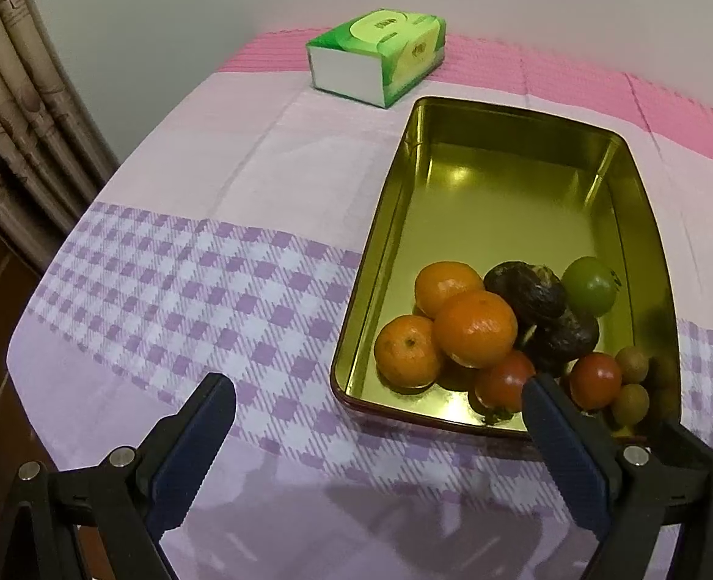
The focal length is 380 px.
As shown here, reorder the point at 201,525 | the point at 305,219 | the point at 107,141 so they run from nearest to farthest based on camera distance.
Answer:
the point at 201,525 → the point at 305,219 → the point at 107,141

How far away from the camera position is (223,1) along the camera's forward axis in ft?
1.502

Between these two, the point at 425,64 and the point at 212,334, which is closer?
the point at 212,334

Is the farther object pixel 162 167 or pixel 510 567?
pixel 162 167

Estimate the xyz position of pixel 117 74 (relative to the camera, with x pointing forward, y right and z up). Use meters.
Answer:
(0.644, -0.577, 0.494)

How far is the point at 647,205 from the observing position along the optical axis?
18.8 cm

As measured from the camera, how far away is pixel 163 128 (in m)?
0.373

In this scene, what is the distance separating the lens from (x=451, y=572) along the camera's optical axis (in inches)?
5.80

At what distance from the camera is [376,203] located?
10.76 inches

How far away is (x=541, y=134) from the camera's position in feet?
0.843

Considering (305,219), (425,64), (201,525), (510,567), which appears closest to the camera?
(510,567)

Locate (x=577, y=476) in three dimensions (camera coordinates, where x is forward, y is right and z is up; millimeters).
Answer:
(69, 51, -45)

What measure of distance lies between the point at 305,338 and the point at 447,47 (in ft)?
1.377

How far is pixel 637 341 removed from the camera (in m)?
0.187

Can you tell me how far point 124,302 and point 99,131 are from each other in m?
0.950

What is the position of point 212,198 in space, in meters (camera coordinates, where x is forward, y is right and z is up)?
(0.295, -0.123, 0.076)

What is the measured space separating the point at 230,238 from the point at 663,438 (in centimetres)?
28.8

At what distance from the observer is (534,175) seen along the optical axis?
27.2 centimetres

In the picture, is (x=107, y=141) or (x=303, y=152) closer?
(x=303, y=152)

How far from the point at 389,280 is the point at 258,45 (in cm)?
46.8

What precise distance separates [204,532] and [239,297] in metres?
0.151

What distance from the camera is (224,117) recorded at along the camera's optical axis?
0.364m

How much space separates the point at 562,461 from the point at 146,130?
3.386 ft
